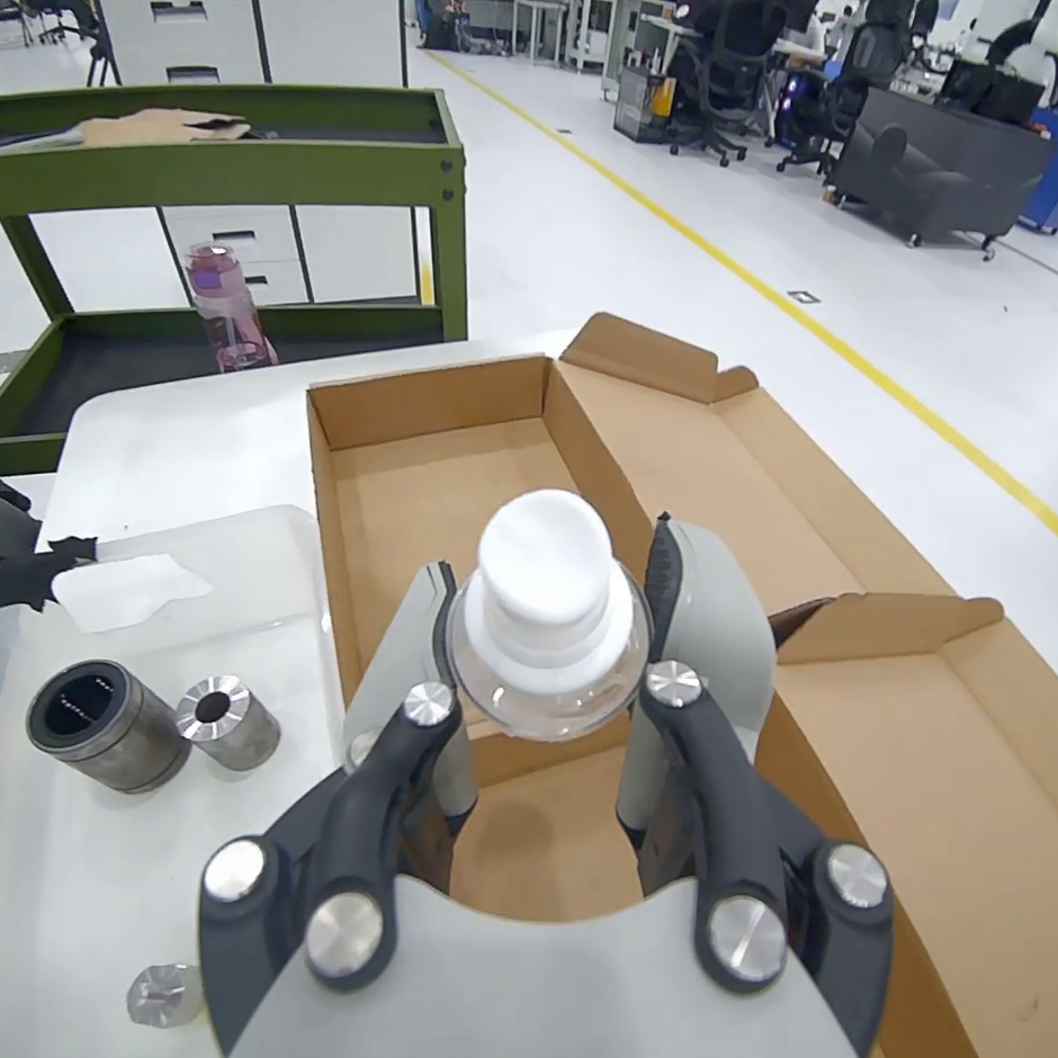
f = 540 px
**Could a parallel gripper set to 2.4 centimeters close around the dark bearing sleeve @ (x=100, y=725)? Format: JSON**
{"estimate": false}

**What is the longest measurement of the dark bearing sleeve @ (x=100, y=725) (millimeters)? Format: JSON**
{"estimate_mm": 83}

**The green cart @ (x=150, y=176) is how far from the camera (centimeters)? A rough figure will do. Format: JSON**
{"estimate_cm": 47}

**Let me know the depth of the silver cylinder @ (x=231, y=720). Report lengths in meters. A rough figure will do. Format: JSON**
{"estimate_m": 0.29}

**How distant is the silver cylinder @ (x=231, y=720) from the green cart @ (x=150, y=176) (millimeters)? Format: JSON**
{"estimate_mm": 533}

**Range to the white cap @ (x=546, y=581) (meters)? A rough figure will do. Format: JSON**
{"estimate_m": 0.08}

